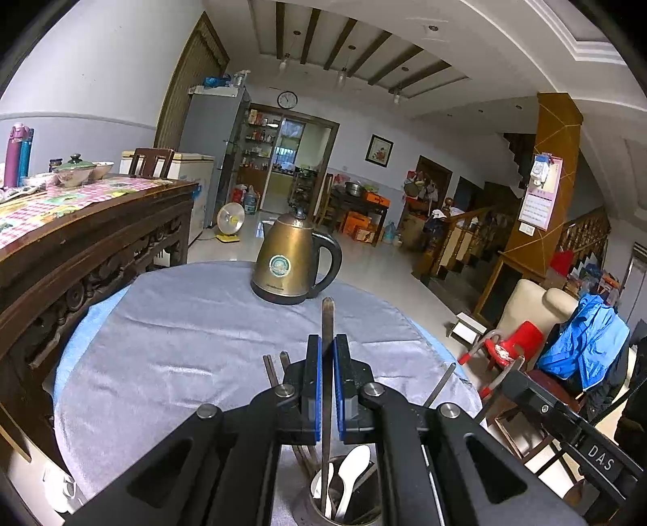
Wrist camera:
**Question:** Tell me whether the white spoon near column 358, row 459 has to head closer to the camera or farther from the camera to reach the brass kettle near column 284, row 276.
**Answer:** Farther.

**Question:** Is the white spoon near column 358, row 459 at a larger or smaller distance from the camera than the dark wooden sideboard near column 126, row 223? Say farther or closer.
**Answer:** Closer.

**Question:** Across the image, toward the dark wooden sideboard near column 126, row 223, which way does the white spoon near column 358, row 459 need to go? Left or right?
**Answer:** Left.

**Question:** Is the dark wooden sideboard near column 126, row 223 on the right-hand or left-hand side of the brass kettle near column 284, row 276 in this picture?
**Answer:** Left.

